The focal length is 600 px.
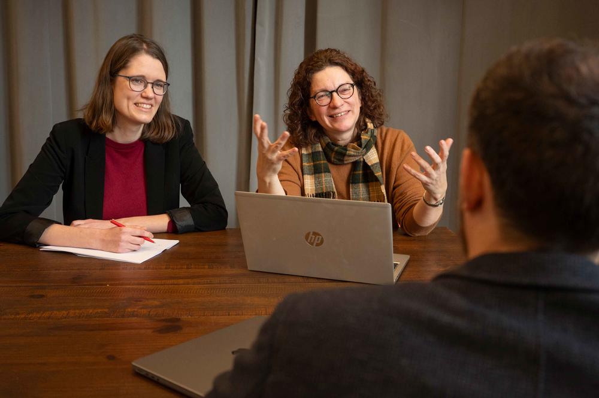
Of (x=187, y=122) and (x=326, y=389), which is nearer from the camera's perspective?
(x=326, y=389)

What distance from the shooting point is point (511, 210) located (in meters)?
0.57

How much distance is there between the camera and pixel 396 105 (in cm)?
327

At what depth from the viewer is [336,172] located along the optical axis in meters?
2.27

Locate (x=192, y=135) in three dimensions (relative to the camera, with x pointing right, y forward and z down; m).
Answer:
(-0.44, 2.45, -0.26)

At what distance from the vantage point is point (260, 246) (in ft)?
4.88

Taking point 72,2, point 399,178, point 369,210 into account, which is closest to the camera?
point 369,210

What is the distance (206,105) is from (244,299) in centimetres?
211

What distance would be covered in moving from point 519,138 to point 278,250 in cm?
98

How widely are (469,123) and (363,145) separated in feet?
5.26

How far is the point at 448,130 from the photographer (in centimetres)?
331

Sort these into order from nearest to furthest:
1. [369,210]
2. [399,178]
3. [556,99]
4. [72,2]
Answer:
[556,99]
[369,210]
[399,178]
[72,2]

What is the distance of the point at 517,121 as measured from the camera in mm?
537

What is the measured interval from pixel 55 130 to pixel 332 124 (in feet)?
3.33

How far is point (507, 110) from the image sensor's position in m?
0.54

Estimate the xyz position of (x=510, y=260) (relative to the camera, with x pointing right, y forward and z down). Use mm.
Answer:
(200, 565, 58)

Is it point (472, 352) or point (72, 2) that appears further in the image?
point (72, 2)

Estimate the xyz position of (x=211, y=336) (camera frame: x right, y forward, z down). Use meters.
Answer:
(-0.15, 1.04, 0.24)

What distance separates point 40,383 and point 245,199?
2.19ft

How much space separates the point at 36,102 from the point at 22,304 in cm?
221

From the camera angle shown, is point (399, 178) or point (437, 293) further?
point (399, 178)

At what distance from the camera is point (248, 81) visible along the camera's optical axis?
128 inches

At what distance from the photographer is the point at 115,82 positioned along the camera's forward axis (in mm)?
2229
